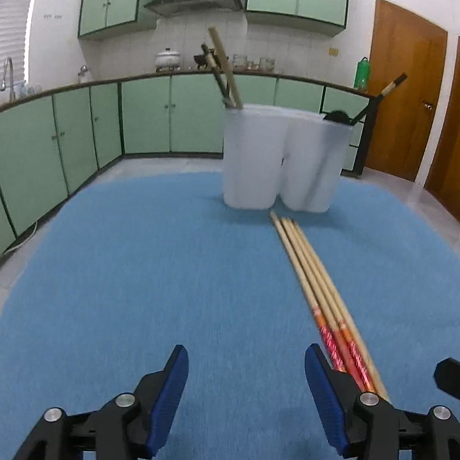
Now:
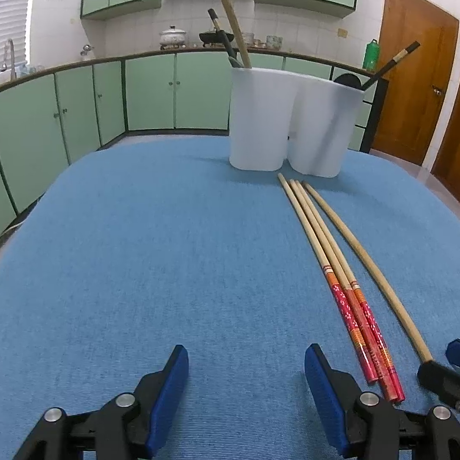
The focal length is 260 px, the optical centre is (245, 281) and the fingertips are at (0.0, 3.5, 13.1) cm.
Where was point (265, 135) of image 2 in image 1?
[256, 174]
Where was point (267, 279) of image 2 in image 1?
[258, 323]
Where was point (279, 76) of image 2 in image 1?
[270, 115]
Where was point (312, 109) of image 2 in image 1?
[302, 148]
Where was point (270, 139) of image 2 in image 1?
[261, 178]
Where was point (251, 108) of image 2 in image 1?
[243, 149]
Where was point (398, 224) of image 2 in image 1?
[386, 257]
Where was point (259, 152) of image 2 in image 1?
[252, 190]
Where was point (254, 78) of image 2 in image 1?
[246, 119]
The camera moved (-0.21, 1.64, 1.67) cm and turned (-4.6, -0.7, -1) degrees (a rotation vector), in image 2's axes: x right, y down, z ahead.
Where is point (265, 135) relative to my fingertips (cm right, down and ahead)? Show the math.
In image 1: (256, 174)
Lens distortion: too large to triangulate
Estimated depth ≈ 24.8 cm
Right of the camera ≈ 2.1 cm
Down from the camera ≈ -15.8 cm
Offset = (right, down, depth) - fingertips = (2.1, -15.8, 24.8) - (0.0, 3.5, 13.1) = (2.1, -19.3, 11.7) cm
Would closing now pinch that exact spot? no
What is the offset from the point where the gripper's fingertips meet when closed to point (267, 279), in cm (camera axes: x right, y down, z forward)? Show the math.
In image 1: (258, 323)
Lens distortion: small
Corrected for the turn = (258, 323) rotated by (4.6, 0.7, 1) degrees = (260, 302)
Disparity in y = 302 - 279 = 23 px
Pixels from centre = 302 - 281 = 21 px
Depth = (focal length × move down - pixels from centre × move ahead) / disparity = (260 × 1.64 - 21 × 1.67) / 23 = (426.4 - 35.07) / 23 = 391.33 / 23 = 17.0 cm
Right of the camera = (x - centre x) × depth / focal length = (267 - 245) × 17.0 / 260 = 1.4 cm
Down from the camera = (y - centre y) × depth / focal length = (279 - 281) × 17.0 / 260 = -0.1 cm
Offset = (right, down, depth) - fingertips = (1.4, -0.1, 17.0) - (0.0, 3.5, 13.1) = (1.4, -3.6, 3.9) cm
Would closing now pinch that exact spot? no
